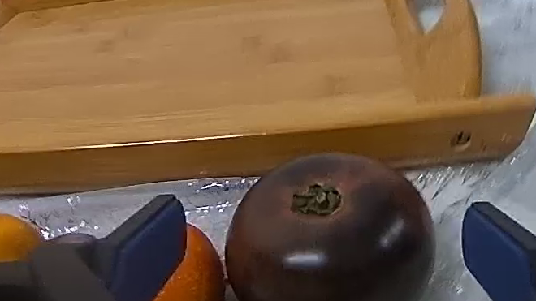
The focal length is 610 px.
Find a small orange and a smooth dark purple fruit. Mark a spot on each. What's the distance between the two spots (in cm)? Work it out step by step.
Small orange: at (192, 296), depth ≈ 16.6 cm
Smooth dark purple fruit: at (331, 241), depth ≈ 15.8 cm
Gap across the image ≈ 4.6 cm
Depth gap = 16.6 - 15.8 = 0.8 cm
Straight-line distance = sqrt(gap across the image^2 + depth gap^2) = sqrt(4.6^2 + 0.8^2) = 4.7 cm
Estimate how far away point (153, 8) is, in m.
0.42
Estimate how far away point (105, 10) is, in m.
0.43
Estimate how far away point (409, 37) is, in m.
0.32
